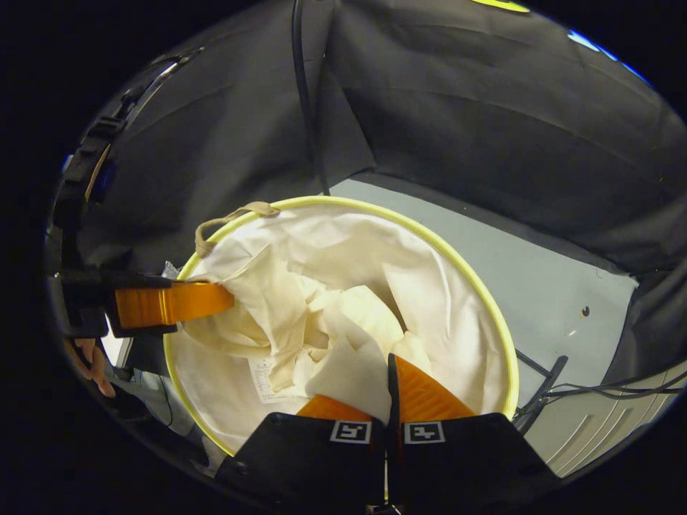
> How far off is point (x=416, y=386) from whoever took this picture? A rough figure will do.
97 mm
> Work out how far point (x=242, y=122) is from point (x=361, y=96). A rough figure will do.
450 mm
> Next: point (x=267, y=130) or point (x=481, y=130), which is closer to the camera?
point (x=481, y=130)
> Say how much deeper point (x=243, y=153) sits than point (x=242, y=122). A rough figure will do.
106 mm
> the depth at point (x=361, y=96)? A rough figure will do.
648 mm
> Taking depth into account, what's the distance between point (x=267, y=130) and point (x=432, y=405)? A rough figure will do.
943 mm
> Checking: how far is point (x=432, y=405) from my camera right now? A rough figure will do.
78 mm
